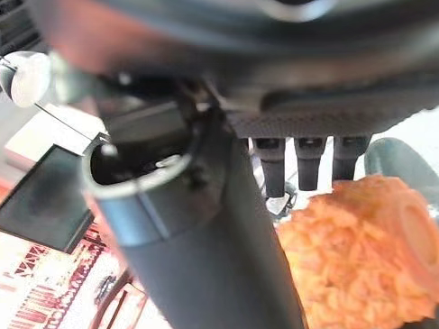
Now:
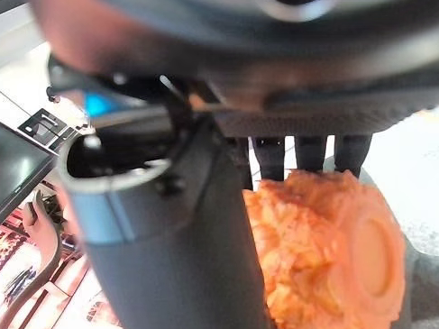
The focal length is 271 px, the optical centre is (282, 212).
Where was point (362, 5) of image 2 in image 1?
on the gripper
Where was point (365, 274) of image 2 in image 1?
[423, 250]
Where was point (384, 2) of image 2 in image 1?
on the gripper
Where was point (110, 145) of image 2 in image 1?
on the gripper
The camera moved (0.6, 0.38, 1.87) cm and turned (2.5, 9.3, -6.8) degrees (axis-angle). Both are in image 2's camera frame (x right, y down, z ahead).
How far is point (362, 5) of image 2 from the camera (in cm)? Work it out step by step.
In image 1: it moves with the camera, so can't triangulate
Depth ≈ 4.1 cm
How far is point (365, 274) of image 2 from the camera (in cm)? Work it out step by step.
In image 1: (423, 250)
Lens distortion: small
With the camera's turn undone = (423, 250) rotated by (-2.5, -9.3, 6.8) degrees = (366, 272)
Shift in y = 272 − 274 = -2 px, too small to triangulate
Depth ≈ 9.6 cm
